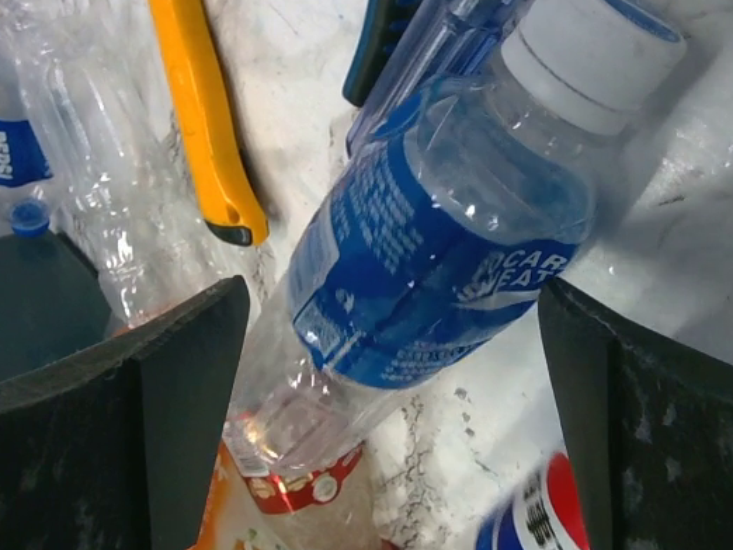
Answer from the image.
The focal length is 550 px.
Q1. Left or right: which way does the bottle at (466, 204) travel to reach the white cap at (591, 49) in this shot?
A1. Right

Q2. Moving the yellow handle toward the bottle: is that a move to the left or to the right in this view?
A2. Right

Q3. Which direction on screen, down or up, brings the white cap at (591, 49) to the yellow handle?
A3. Down

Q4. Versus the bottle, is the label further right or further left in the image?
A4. Left

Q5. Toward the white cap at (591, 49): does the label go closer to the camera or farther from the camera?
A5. Closer

